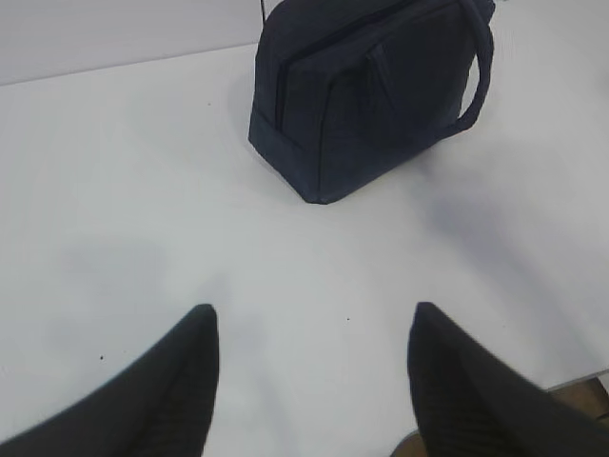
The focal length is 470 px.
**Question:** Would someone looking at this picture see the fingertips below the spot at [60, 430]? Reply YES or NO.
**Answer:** NO

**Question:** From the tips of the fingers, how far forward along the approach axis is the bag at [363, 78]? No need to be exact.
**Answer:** 12 in

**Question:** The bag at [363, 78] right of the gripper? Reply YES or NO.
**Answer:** YES

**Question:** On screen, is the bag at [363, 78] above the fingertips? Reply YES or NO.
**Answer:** YES

